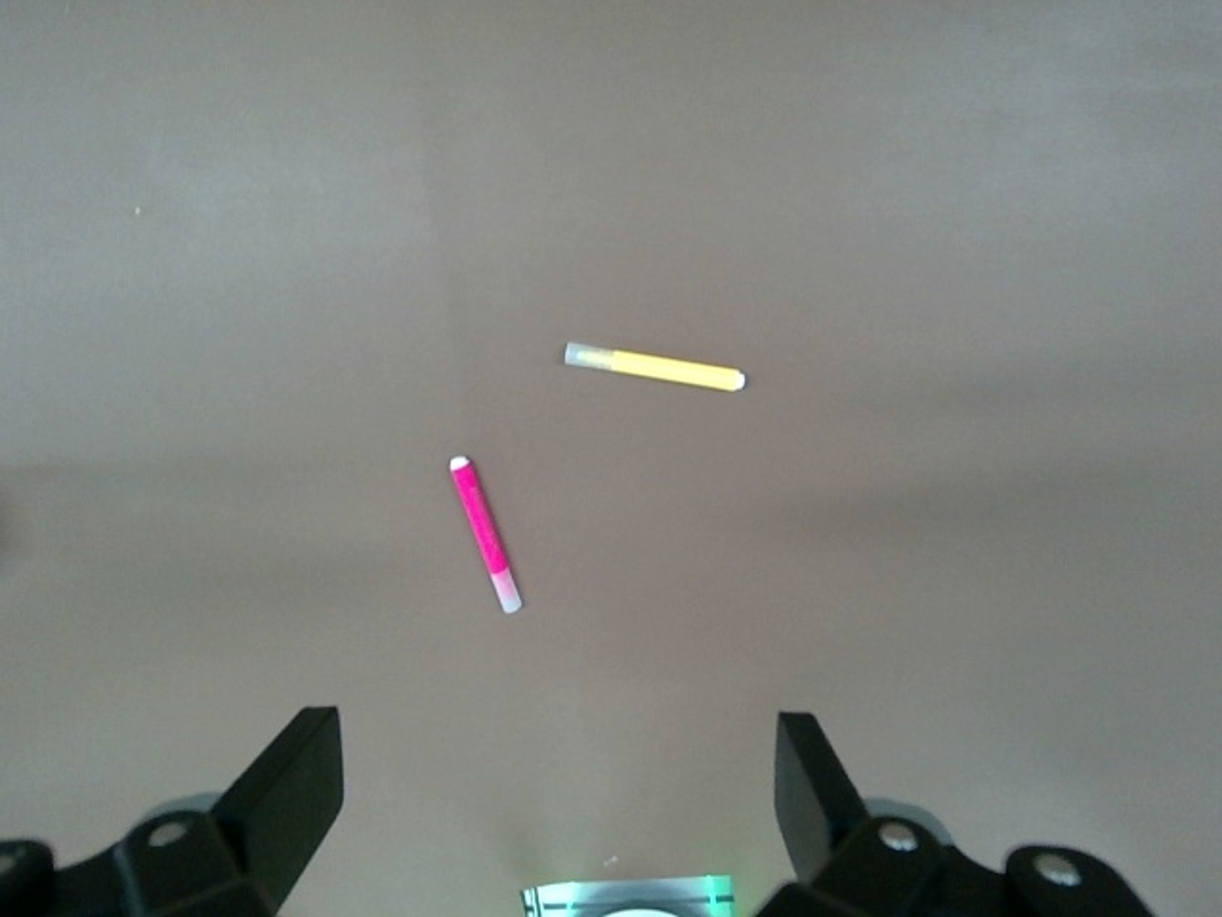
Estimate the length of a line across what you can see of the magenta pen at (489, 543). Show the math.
Real size ≈ 13.5 cm
Edges: (458, 458), (514, 612)
Apparent size = √((514 − 458)² + (612 − 458)²) = 164 px
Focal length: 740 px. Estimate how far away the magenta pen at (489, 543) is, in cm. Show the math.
Depth = focal length × real size ÷ apparent size = 740 × 13.5 ÷ 164 = 60.9 cm
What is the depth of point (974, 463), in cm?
55.5
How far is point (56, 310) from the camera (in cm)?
55.2
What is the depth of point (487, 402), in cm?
55.7
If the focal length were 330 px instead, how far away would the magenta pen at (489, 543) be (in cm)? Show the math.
Depth = focal length × real size ÷ apparent size = 330 × 13.5 ÷ 164 = 27.2 cm
